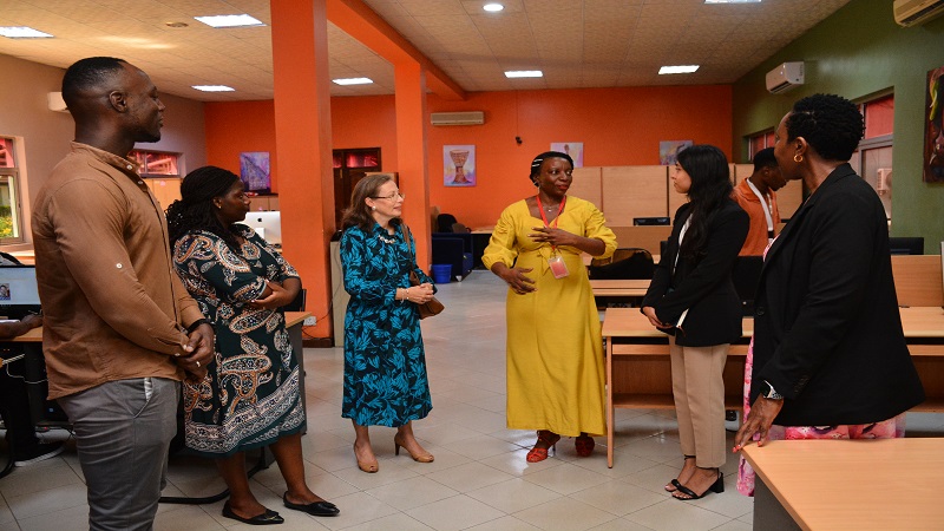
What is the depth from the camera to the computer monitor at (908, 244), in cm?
580.9
